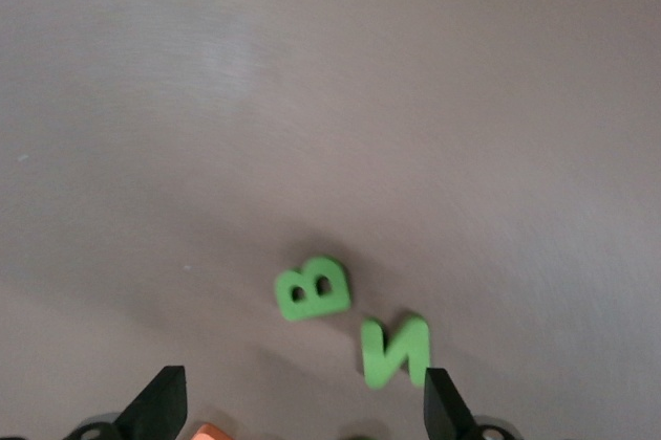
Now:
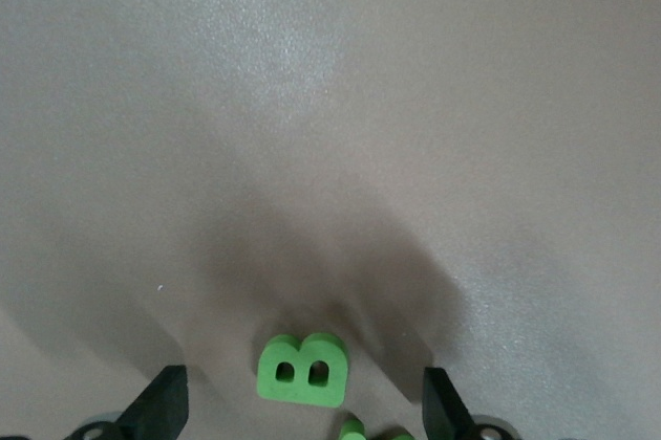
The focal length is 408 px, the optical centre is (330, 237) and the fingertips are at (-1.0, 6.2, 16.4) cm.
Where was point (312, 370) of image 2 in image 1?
[317, 285]
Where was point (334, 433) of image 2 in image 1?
[356, 332]
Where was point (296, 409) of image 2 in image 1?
[317, 321]
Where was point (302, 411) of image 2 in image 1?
[323, 321]
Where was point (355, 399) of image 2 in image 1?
[362, 299]
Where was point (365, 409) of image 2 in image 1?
[373, 304]
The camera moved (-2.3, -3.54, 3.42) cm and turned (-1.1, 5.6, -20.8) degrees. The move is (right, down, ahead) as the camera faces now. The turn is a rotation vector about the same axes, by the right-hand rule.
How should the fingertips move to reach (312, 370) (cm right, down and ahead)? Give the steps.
Same point in image 1: (317, 285)
Lens distortion: small
With the camera's turn undone = (317, 285) rotated by (1.1, -5.6, 20.8) degrees = (263, 263)
Disparity in y = 263 − 370 = -107 px
Pixels from centre = 263 − 237 = 26 px
Depth = (focal length × move down − pixels from centre × move ahead) / disparity = (408 × (-3.54) − 26 × 3.42) / (-107) = (-1444.32 − 88.92) / (-107) = -1533.24 / (-107) = 14.3 cm
Right of the camera = (x − centre x) × depth / focal length = (312 − 330) × 14.3 / 408 = -0.6 cm
Down from the camera = (y − centre y) × depth / focal length = (370 − 237) × 14.3 / 408 = 4.7 cm
From the fingertips = (right, down, depth) − fingertips = (-0.6, 4.7, 14.3) − (-1.0, 6.2, 16.4) = (0.4, -1.5, -2.1) cm
Between the fingers? maybe
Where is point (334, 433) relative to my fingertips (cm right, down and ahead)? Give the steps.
Same point in image 1: (356, 332)
Lens distortion: small
With the camera's turn undone = (356, 332) rotated by (1.1, -5.6, 20.8) degrees = (283, 320)
Disparity in y = 320 − 433 = -113 px
Pixels from centre = 320 − 237 = 83 px
Depth = (focal length × move down − pixels from centre × move ahead) / disparity = (408 × (-3.54) − 83 × 3.42) / (-113) = (-1444.32 − 283.86) / (-113) = -1728.18 / (-113) = 15.3 cm
Right of the camera = (x − centre x) × depth / focal length = (334 − 330) × 15.3 / 408 = 0.1 cm
Down from the camera = (y − centre y) × depth / focal length = (433 − 237) × 15.3 / 408 = 7.4 cm
From the fingertips = (right, down, depth) − fingertips = (0.1, 7.4, 15.3) − (-1.0, 6.2, 16.4) = (1.1, 1.2, -1.1) cm
Between the fingers? maybe
